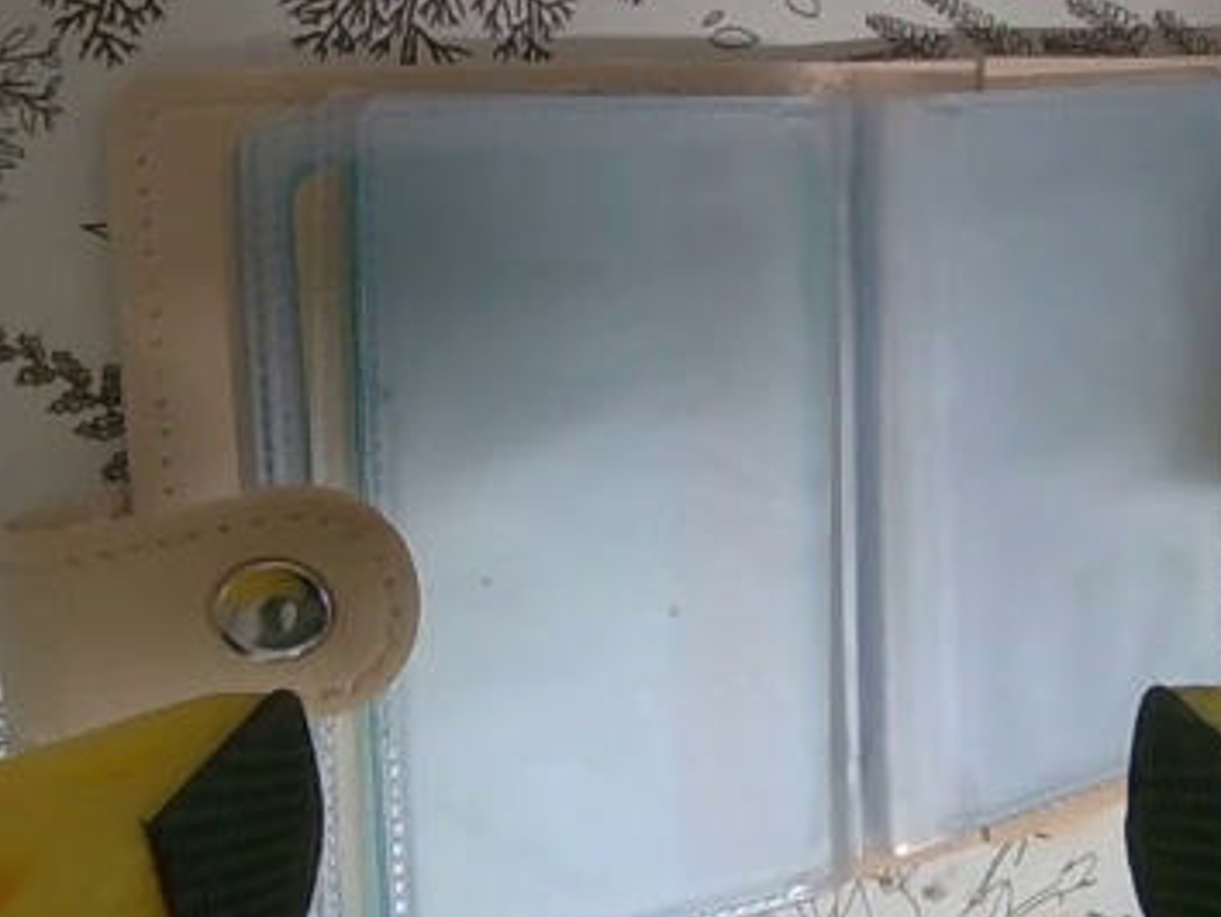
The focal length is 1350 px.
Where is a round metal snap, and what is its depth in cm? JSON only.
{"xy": [267, 605], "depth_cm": 11.7}
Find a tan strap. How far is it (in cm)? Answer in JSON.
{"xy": [101, 601], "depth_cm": 11.7}
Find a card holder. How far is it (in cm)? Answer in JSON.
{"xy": [798, 432], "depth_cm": 15.8}
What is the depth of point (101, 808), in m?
0.07
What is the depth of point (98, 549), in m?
0.12
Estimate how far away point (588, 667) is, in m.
0.15
